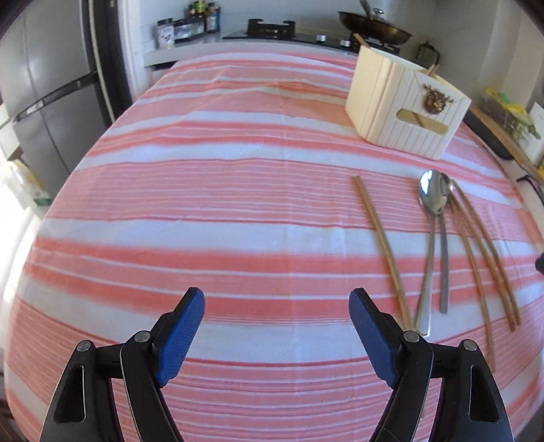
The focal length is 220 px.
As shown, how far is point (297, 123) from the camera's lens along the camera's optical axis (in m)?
0.286

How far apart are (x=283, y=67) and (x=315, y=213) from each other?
0.479m

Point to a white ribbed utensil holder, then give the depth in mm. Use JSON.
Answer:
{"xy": [405, 107], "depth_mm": 225}

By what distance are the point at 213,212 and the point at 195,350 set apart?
4.37 inches

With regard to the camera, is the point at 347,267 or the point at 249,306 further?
the point at 347,267

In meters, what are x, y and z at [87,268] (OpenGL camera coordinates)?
(-0.160, -0.039, -0.142)

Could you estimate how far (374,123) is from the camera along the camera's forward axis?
258 mm

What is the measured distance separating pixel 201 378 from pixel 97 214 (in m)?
0.182

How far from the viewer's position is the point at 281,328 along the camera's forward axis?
0.437ft

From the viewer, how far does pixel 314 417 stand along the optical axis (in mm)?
96

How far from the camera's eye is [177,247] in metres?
0.164

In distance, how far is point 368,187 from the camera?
8.77 inches

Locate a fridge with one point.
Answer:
[48, 100]

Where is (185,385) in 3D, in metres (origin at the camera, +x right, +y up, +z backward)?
(-0.054, -0.100, -0.103)

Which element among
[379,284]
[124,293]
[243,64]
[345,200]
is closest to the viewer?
[124,293]

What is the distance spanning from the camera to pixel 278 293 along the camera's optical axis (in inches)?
5.84

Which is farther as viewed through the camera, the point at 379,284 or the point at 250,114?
the point at 250,114

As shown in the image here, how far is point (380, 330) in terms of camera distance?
6.9 centimetres

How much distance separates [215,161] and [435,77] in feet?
1.290
